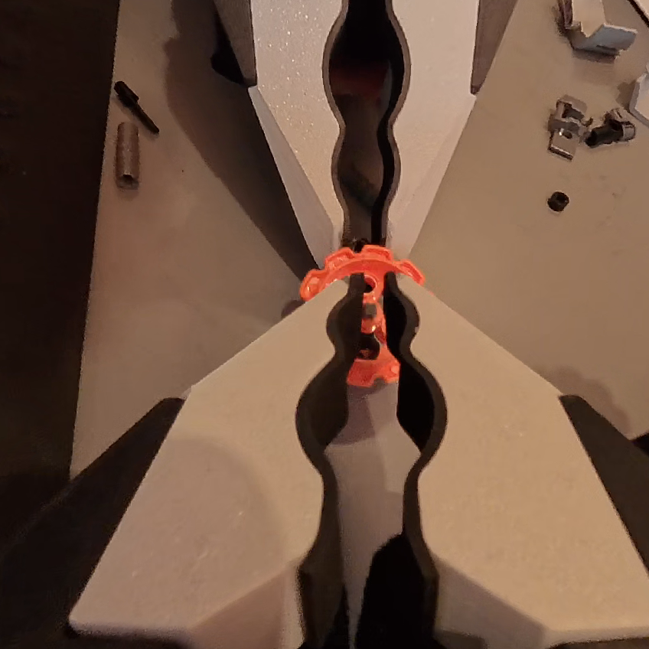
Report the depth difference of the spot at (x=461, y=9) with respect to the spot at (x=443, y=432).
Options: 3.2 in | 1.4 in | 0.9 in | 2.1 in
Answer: 3.2 in
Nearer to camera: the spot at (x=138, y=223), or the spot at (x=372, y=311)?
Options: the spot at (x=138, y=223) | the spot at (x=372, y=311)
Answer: the spot at (x=372, y=311)
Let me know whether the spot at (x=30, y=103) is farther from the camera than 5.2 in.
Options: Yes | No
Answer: Yes
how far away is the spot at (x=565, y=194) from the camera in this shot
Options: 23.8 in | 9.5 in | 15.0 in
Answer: 9.5 in
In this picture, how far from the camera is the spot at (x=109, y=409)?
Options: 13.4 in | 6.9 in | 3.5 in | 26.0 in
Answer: 6.9 in
